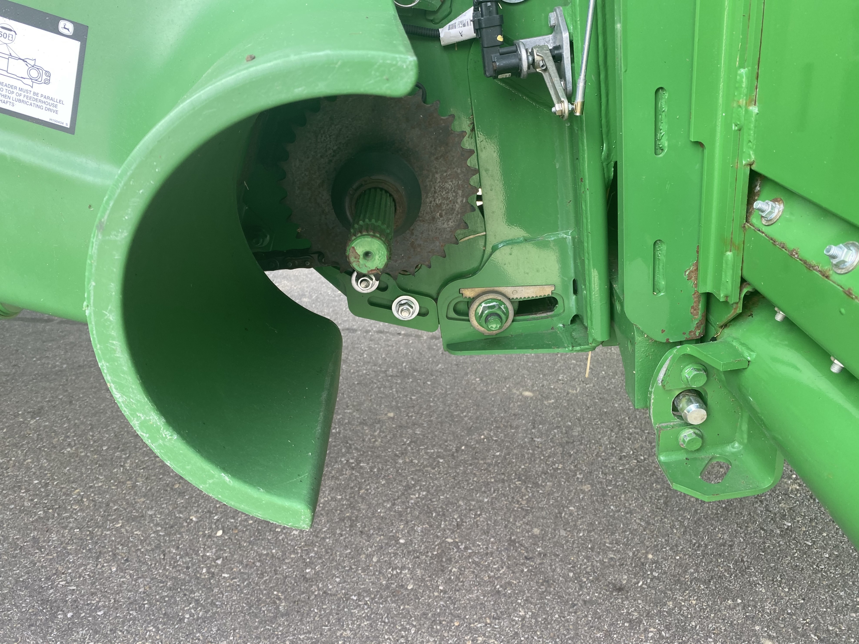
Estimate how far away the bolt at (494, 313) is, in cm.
80.1
